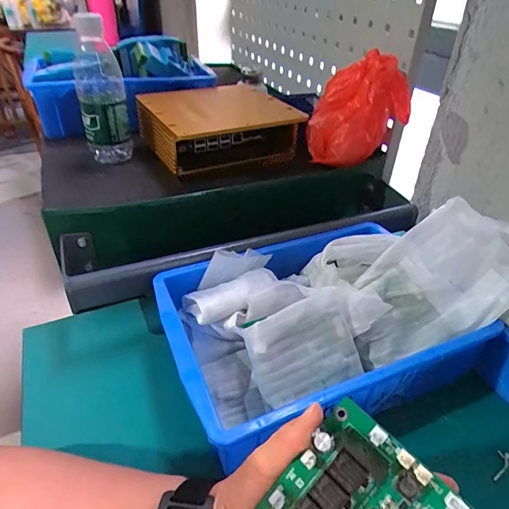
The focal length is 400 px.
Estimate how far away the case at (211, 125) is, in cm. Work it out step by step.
Edge pixels: (140, 135), (307, 117)
Real size ≈ 24.2 cm
Size in the image = √((307 − 140)² + (135 − 117)²) = 168 px
Distance = focal length × real size / size in the image = 400 × 24.2 / 168 = 57.6 cm
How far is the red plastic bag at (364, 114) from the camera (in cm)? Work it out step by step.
Edge pixels: (310, 155), (403, 72)
Real size ≈ 16.4 cm
Size in the image = √((403 − 310)² + (155 − 72)²) = 125 px
Distance = focal length × real size / size in the image = 400 × 16.4 / 125 = 52.5 cm
